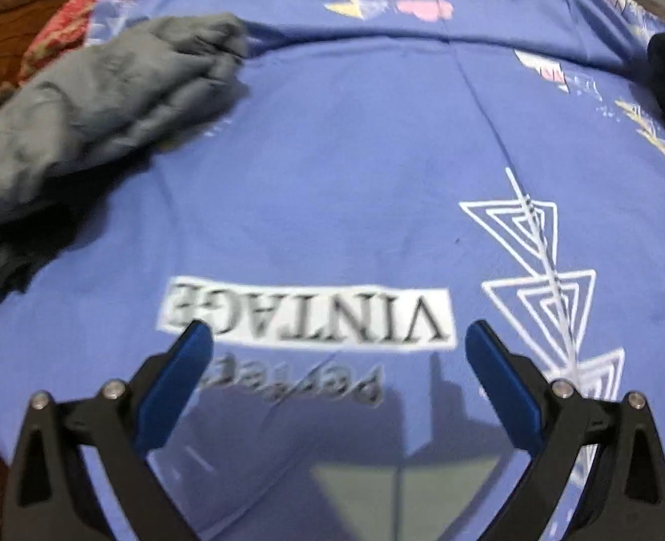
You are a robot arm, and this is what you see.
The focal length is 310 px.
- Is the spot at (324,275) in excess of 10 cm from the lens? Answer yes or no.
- yes
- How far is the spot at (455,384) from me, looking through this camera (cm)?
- Maybe 14.2 cm.
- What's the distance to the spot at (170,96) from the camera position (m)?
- 0.227 m from the camera.
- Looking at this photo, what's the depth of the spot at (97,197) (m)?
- Its depth is about 0.249 m.
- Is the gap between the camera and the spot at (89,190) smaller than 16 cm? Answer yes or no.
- no
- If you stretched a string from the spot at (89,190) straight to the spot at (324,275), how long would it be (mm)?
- About 274 mm, straight-line.
